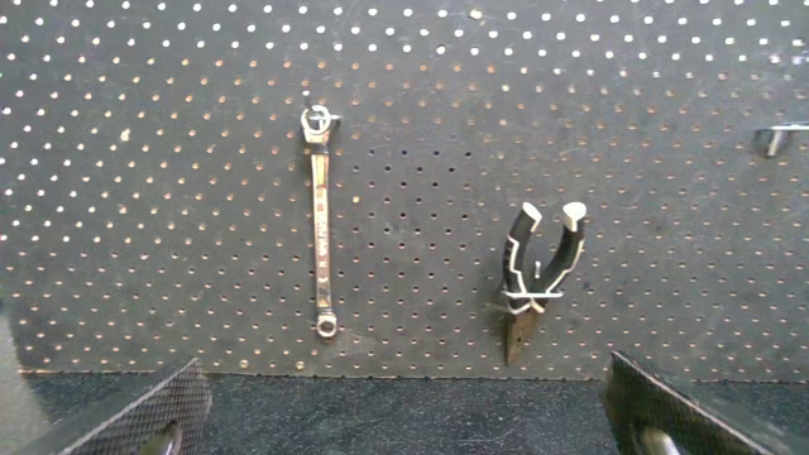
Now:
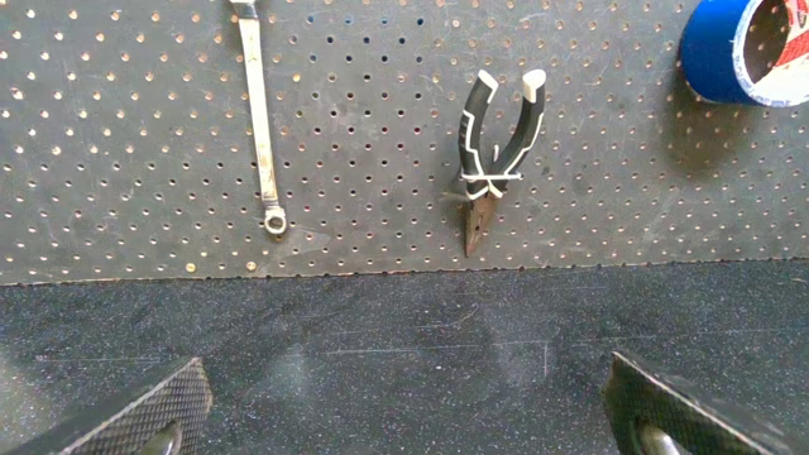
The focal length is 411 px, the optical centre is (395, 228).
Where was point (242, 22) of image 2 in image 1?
[314, 156]
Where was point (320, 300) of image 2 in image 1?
[364, 404]
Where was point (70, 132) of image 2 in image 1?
[158, 240]
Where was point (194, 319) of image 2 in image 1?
[244, 418]
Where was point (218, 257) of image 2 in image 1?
[270, 355]
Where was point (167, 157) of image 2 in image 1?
[236, 264]
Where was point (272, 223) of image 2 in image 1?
[323, 326]
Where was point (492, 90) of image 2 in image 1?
[535, 221]
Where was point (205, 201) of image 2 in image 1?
[264, 303]
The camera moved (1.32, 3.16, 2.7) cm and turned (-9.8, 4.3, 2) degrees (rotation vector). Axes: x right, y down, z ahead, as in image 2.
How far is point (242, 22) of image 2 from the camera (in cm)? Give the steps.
In image 1: (314, 156)
Lens distortion: small
Without the rotation = (314, 156) rotated by (9.8, -4.3, -2) degrees = (273, 82)
Parallax in y = 82 - 22 = 60 px
Pixels from centre = 82 - 228 = -146 px
Depth = (focal length * move down - pixels from centre * move ahead) / parallax = (411 * 3.16 - (-146) * 2.7) / 60 = (1298.76 - (-394.2)) / 60 = 1692.96 / 60 = 28.2 cm
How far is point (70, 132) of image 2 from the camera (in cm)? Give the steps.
In image 1: (158, 240)
Lens distortion: small
Without the rotation = (158, 240) rotated by (9.8, -4.3, -2) degrees = (112, 178)
Parallax in y = 178 - 132 = 46 px
Pixels from centre = 178 - 228 = -50 px
Depth = (focal length * move down - pixels from centre * move ahead) / parallax = (411 * 3.16 - (-50) * 2.7) / 46 = (1298.76 - (-135)) / 46 = 1433.76 / 46 = 31.2 cm
